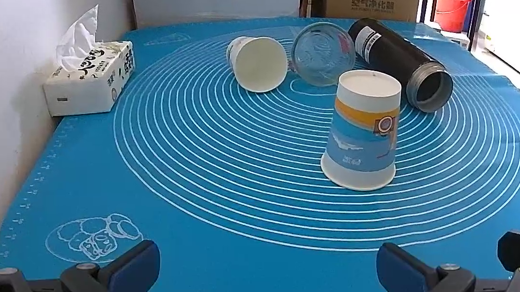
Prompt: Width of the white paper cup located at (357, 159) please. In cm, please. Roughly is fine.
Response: about 5 cm

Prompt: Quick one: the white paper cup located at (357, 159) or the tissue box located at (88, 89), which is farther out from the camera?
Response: the tissue box

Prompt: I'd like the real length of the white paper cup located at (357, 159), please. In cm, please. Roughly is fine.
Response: about 10 cm

